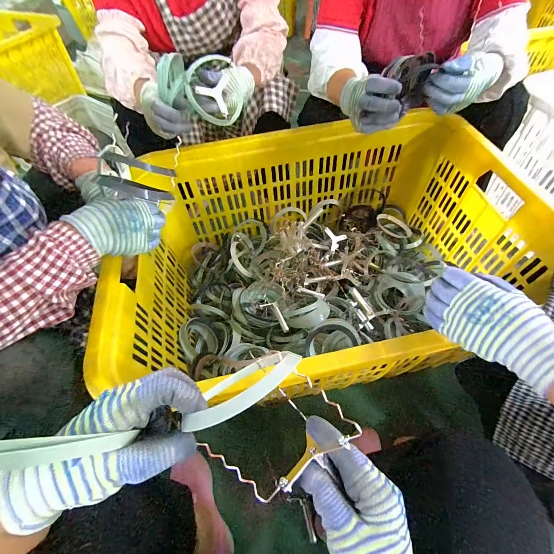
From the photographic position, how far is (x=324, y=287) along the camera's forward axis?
82.0 cm

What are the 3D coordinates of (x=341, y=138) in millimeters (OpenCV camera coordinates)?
(165, -351, 750)

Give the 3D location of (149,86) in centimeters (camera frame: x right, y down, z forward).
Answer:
(-27.9, -41.6, 65.7)

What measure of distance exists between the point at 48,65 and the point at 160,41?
45.79 inches

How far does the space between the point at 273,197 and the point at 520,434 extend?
733 millimetres

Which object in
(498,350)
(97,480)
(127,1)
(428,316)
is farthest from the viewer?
(127,1)

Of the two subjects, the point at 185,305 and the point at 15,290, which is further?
the point at 185,305

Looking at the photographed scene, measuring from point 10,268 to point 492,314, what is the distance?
0.548 meters

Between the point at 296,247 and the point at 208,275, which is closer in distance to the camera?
the point at 296,247

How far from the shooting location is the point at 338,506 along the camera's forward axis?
0.224 metres

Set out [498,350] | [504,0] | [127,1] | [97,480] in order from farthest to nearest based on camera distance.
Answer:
[127,1] → [504,0] → [498,350] → [97,480]

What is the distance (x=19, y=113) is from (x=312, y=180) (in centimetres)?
62.5

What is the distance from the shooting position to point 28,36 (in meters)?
1.366

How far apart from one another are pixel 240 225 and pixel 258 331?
0.328 metres

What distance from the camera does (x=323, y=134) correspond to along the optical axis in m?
0.743

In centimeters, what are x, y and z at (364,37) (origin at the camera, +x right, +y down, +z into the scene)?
(22.3, -60.3, 75.5)

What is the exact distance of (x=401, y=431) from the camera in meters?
0.690

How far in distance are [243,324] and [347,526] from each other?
57.2 cm

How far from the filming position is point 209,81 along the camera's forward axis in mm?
611

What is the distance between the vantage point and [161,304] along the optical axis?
0.661 m

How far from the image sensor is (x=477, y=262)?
699mm

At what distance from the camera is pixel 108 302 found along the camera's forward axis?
0.465 m

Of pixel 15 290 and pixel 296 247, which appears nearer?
pixel 15 290
